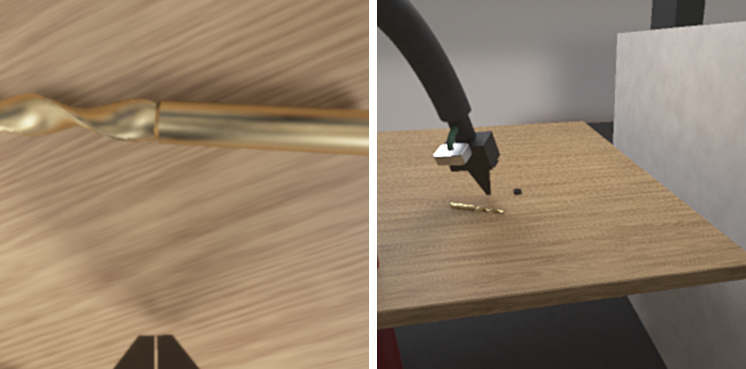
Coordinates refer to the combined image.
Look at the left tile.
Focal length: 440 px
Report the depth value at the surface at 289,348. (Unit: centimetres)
That's 15 cm.
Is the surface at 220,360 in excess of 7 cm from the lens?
yes
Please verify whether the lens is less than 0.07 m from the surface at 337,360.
no
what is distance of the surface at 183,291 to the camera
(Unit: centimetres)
15 cm, roughly.
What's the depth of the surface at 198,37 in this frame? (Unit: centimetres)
That's 11 cm.
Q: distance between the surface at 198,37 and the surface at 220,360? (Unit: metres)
Approximately 0.11 m.
